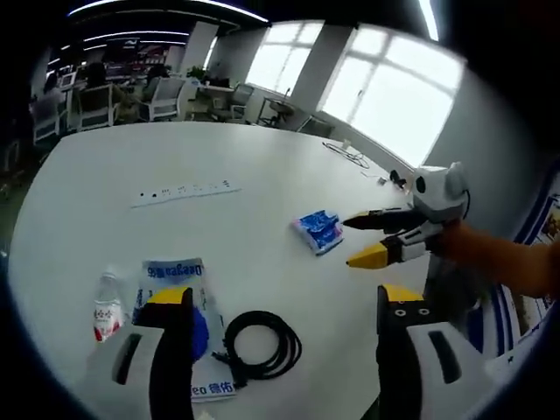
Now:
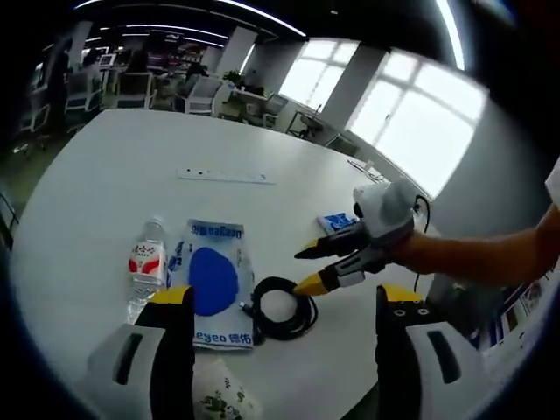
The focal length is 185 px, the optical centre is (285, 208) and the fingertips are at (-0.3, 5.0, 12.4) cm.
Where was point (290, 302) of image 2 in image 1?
[270, 336]
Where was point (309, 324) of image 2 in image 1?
[294, 360]
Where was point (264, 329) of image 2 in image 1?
[244, 374]
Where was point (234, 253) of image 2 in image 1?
[198, 293]
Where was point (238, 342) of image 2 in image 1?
[219, 392]
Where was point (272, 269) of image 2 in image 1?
[244, 303]
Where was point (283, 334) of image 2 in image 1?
[266, 374]
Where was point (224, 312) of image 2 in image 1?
[198, 363]
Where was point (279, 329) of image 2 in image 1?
[260, 371]
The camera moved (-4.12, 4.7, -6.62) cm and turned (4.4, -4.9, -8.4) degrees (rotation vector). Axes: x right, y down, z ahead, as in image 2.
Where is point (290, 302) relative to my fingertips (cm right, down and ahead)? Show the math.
In image 1: (270, 336)
Lens distortion: too large to triangulate
Depth by eye ≈ 27.8 cm
Right of the camera ≈ 0.9 cm
Down from the camera ≈ 15.6 cm
Offset = (right, down, depth) − fingertips = (0.9, 15.6, 27.8) − (-0.3, 5.0, 12.4) = (1.2, 10.6, 15.4) cm
Is that point where the fingertips would close? no
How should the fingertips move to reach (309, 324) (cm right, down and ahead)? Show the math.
In image 1: (294, 360)
Lens distortion: too large to triangulate
Depth by eye ≈ 24.6 cm
Right of the camera ≈ 3.8 cm
Down from the camera ≈ 18.2 cm
Offset = (right, down, depth) − fingertips = (3.8, 18.2, 24.6) − (-0.3, 5.0, 12.4) = (4.1, 13.2, 12.2) cm
Is that point where the fingertips would close? no
